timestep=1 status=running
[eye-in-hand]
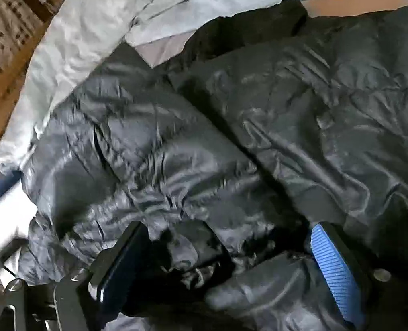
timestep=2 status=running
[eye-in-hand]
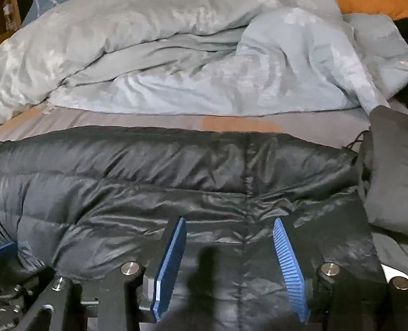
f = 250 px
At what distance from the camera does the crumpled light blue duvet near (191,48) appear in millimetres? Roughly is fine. 552
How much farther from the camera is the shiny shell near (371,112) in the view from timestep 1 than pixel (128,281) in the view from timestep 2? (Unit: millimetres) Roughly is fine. 52
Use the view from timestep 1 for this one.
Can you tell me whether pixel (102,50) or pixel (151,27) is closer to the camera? pixel (151,27)
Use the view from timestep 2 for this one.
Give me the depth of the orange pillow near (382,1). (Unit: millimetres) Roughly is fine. 491
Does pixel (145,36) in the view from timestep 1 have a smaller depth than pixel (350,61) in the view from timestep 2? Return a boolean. False
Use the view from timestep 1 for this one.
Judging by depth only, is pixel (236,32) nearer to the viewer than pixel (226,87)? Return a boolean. False
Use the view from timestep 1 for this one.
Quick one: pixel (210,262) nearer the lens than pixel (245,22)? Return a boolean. True
